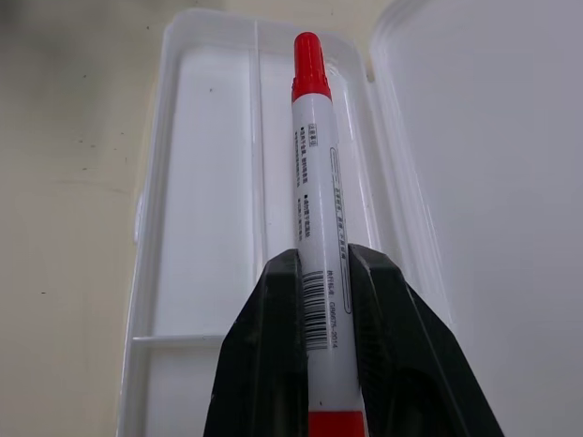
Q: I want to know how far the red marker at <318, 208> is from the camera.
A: ~3.8 in
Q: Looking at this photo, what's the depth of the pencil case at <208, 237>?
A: ~5.3 in
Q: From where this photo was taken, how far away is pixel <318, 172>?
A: ~4.0 in
